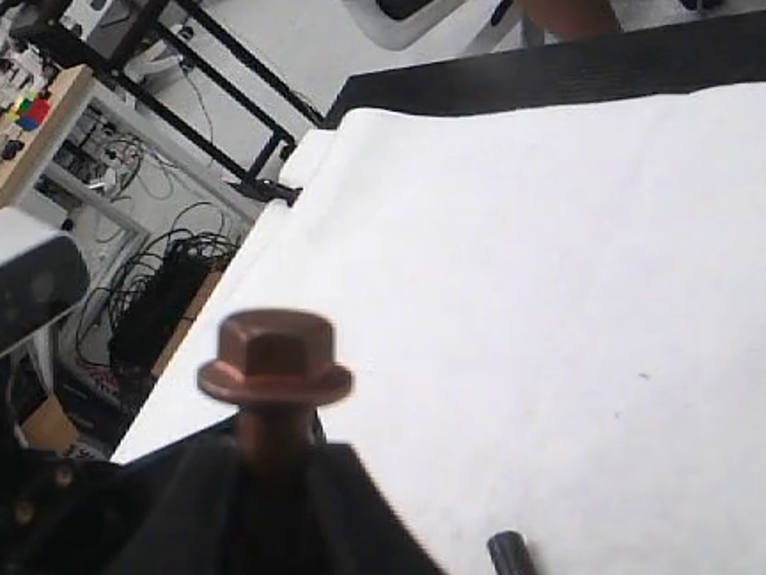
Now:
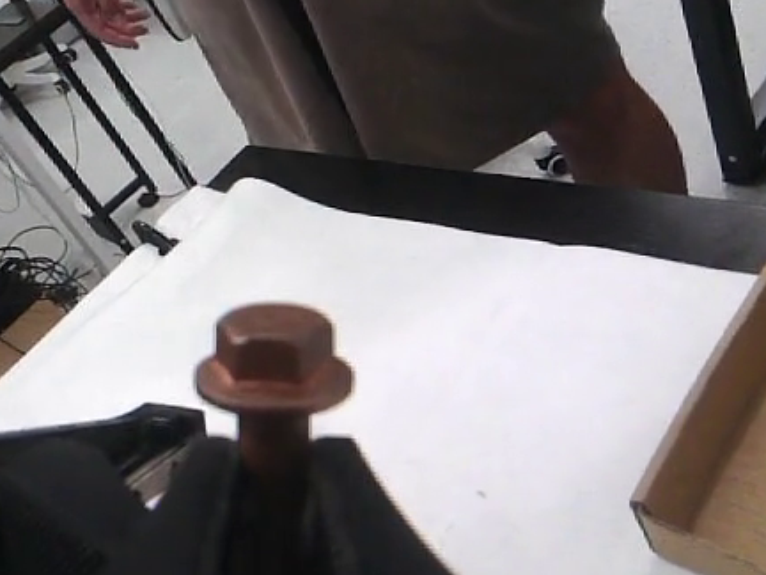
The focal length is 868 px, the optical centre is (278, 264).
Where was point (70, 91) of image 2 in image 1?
[193, 69]
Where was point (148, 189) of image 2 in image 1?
[286, 141]
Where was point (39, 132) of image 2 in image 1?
[172, 116]
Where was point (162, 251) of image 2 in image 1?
[289, 202]
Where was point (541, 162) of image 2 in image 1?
[688, 1]
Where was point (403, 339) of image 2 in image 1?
[536, 234]
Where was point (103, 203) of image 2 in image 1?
[247, 167]
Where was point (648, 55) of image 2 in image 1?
out of view
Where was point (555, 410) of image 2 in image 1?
[709, 272]
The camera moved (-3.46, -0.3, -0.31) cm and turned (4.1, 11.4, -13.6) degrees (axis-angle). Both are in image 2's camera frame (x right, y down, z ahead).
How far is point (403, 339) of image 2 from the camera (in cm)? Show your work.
Same point in image 1: (536, 234)
Lens distortion: small
Corrected for the turn = (536, 234) rotated by (-4.1, -11.4, 13.6) degrees = (351, 335)
Shift in x = 351 - 403 = -52 px
Pixels from centre = 351 - 278 = 73 px
Depth = (focal length * move right - pixels from centre * move ahead) / shift = (868 * (-3.46) - 73 * (-0.31)) / (-52) = (-3003.28 - (-22.63)) / (-52) = -2980.65 / (-52) = 57.3 cm
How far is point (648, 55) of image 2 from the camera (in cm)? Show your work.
Same point in image 1: out of view, so can't triangulate
Depth ≈ 198.5 cm
